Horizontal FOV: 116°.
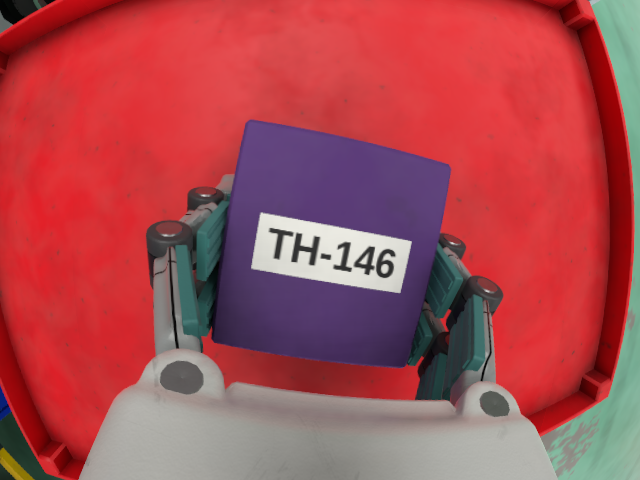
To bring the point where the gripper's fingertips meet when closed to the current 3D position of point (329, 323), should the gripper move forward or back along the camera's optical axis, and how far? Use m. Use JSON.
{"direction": "back", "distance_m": 0.034}

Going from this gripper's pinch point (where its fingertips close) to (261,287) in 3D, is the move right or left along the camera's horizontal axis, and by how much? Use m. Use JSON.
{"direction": "left", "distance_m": 0.022}

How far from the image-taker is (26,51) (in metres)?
0.16

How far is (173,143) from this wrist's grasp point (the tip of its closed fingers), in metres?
0.12

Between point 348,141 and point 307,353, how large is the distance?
80mm

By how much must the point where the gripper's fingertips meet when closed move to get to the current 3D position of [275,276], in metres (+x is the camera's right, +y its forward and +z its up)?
(-0.017, -0.038, -0.009)

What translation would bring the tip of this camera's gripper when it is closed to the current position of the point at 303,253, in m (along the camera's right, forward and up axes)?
(-0.007, -0.038, 0.000)

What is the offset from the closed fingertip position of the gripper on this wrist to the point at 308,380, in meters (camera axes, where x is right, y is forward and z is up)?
(-0.009, 0.057, -0.094)

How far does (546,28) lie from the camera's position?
0.20 meters

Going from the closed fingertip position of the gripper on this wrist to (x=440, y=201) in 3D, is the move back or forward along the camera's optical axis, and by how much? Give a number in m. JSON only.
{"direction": "back", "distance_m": 0.035}

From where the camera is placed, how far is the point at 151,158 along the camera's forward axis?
0.598ft

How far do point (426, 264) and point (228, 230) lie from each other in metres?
0.07

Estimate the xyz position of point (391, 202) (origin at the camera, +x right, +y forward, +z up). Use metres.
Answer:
(0.026, 0.112, 0.014)

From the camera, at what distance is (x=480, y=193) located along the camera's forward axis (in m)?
0.20

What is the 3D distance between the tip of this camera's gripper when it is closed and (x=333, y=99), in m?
0.10

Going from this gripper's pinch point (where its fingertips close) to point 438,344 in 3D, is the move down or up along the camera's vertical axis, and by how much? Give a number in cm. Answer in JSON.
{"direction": "down", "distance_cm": 3.6}

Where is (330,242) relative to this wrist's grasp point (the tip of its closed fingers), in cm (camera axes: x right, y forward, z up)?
(0.3, -3.8, 0.4)

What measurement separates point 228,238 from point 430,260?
75mm

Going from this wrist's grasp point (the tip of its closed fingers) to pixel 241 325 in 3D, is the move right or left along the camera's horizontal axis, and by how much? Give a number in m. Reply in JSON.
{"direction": "left", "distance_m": 0.030}

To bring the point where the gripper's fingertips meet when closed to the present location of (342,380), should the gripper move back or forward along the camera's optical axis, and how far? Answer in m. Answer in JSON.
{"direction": "forward", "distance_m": 0.059}
